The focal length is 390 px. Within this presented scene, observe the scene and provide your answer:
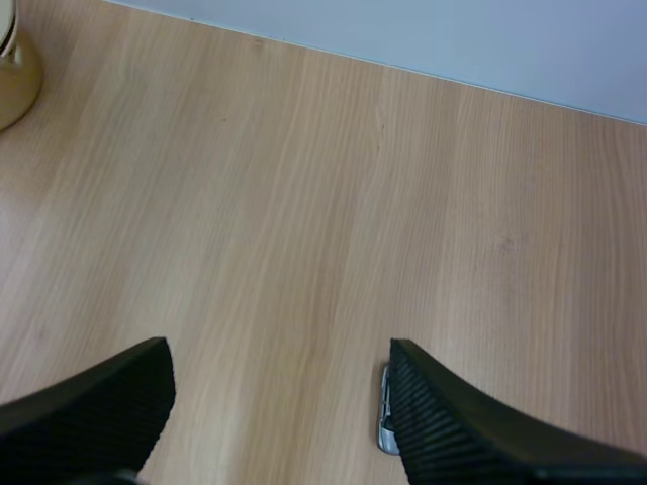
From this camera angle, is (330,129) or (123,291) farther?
(330,129)

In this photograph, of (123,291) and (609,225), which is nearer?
(123,291)

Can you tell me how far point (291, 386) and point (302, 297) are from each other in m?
0.072

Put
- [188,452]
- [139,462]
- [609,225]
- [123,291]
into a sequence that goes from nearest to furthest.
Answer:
[139,462] < [188,452] < [123,291] < [609,225]

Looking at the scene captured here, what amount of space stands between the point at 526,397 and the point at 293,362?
0.196 m

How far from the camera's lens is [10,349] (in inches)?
11.93

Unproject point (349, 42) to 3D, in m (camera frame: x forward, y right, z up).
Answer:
(0.385, 0.023, 0.202)

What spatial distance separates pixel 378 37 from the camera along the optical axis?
37.1cm

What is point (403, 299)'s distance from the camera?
338mm

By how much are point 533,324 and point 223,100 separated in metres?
0.351

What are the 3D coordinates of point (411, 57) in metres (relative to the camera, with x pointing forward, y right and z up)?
(0.387, 0.085, 0.189)

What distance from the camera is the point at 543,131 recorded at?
394 millimetres

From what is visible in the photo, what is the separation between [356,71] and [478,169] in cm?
15.7

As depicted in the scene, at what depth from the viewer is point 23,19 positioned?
0.382m

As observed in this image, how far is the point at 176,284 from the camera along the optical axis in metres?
0.327

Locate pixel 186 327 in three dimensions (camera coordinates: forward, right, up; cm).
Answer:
(31.8, -11.4, -6.6)

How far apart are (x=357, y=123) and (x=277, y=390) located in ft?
0.832

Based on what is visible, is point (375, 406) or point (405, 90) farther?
point (405, 90)

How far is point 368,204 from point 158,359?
0.275 meters

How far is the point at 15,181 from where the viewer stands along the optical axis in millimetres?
339

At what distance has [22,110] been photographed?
1.154 ft

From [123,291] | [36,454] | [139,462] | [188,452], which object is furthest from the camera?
[123,291]

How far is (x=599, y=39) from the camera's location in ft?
1.084
